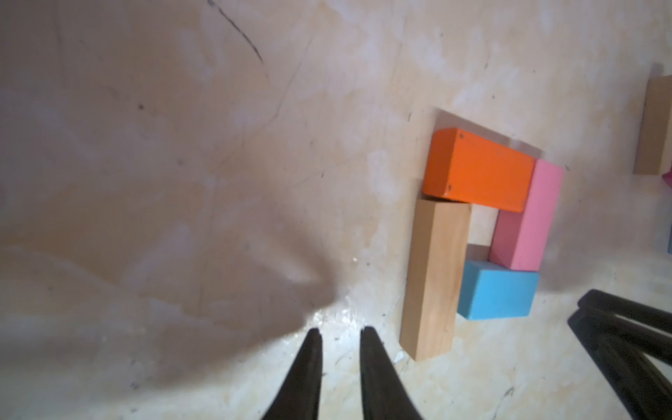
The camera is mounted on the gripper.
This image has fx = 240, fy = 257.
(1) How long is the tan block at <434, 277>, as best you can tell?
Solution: 7.5 centimetres
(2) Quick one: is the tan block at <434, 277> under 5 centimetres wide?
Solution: Yep
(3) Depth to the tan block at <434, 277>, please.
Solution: 11.4 centimetres
